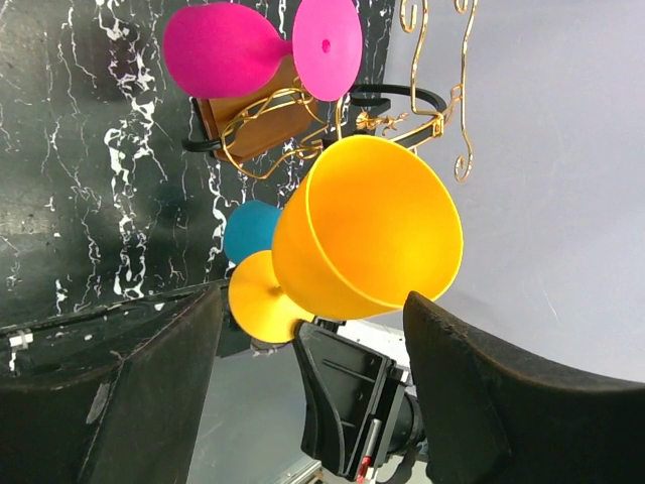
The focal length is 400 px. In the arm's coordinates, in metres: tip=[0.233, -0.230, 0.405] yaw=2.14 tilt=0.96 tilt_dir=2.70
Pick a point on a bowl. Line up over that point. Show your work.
Bowl: at (369, 227)
Going straight down, the gripper lands at: (7, 160)
Gap right in the image ≈ 0.090 m
Gap up in the image ≈ -0.008 m
Image right, in the arm's axes = (cos(yaw), sin(yaw)) = (cos(2.14), sin(2.14)) = (-0.539, 0.842)
Image up, in the arm's axes = (-sin(yaw), cos(yaw)) = (-0.842, -0.539)
Move = gap right * image right + gap up * image up = 0.090 * (-0.539, 0.842) + (-0.008) * (-0.842, -0.539) = (-0.042, 0.080) m
New position = tip + move = (0.233, -0.230) + (-0.042, 0.080) = (0.191, -0.150) m
Distance to move = sqrt((-0.042)^2 + 0.080^2) = 0.090 m
Lined up already (within 0.02 m)? 0.090 >= 0.02, so no
